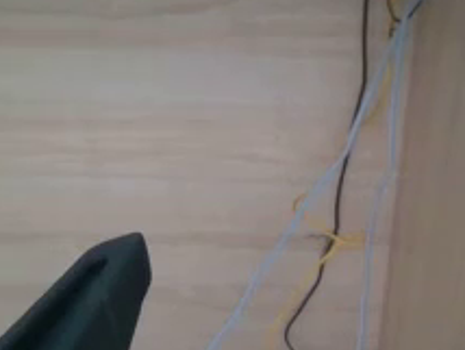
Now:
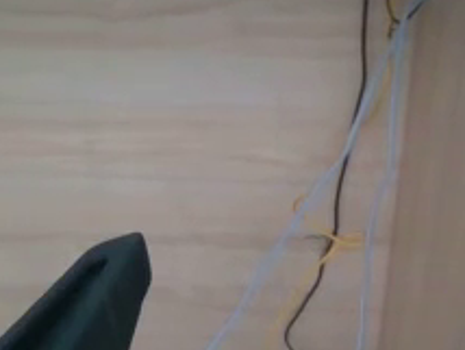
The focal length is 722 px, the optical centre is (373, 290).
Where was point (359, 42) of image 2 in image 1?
[360, 41]
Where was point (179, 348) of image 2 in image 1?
[179, 348]
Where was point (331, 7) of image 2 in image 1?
[331, 6]
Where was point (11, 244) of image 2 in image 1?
[11, 243]
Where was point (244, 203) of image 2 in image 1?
[244, 202]
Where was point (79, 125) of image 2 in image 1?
[79, 124]
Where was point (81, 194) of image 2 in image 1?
[81, 193]
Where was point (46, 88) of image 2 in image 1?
[46, 87]
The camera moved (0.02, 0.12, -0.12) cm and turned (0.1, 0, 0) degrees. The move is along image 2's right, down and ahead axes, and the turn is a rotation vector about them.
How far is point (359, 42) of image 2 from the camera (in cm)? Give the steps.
In image 1: (360, 41)
Lens distortion: small
With the camera's turn undone = (360, 41) rotated by (-0.1, 0, 0) degrees = (360, 42)
Disparity in x = 360 - 359 = 1 px, too small to triangulate
Estimated depth ≈ 81.5 cm
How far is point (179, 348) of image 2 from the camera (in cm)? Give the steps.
In image 1: (179, 348)
Lens distortion: small
With the camera's turn undone = (179, 348) rotated by (-0.1, 0, 0) degrees = (179, 349)
Disparity in y = 349 - 348 = 1 px, too small to triangulate
Estimated depth ≈ 118.4 cm
